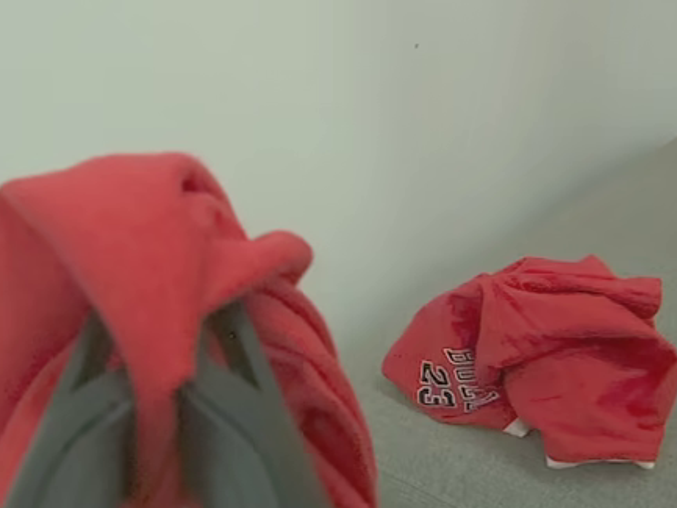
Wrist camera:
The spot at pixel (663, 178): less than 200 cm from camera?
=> Yes
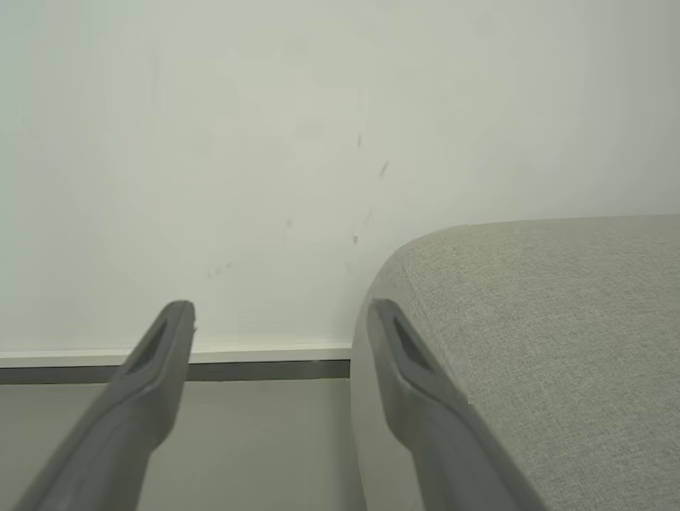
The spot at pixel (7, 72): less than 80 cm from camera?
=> Yes
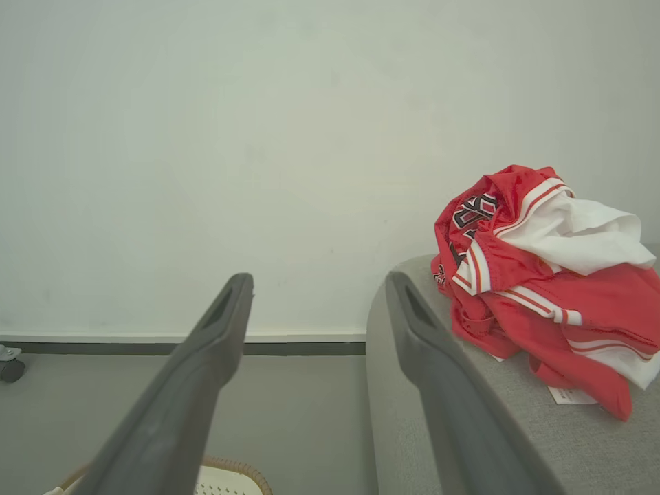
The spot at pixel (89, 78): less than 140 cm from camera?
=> Yes
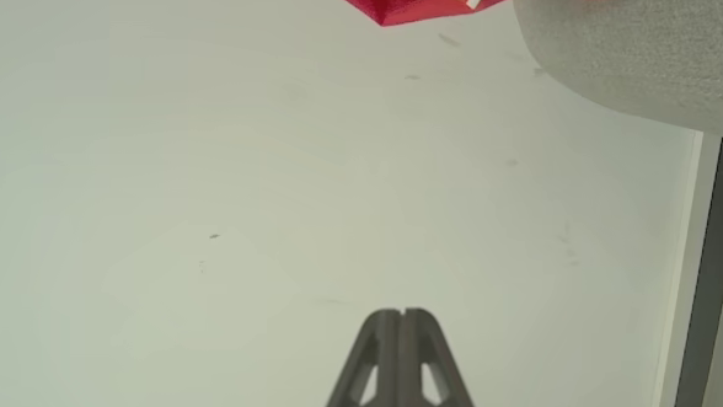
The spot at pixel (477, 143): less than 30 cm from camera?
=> No
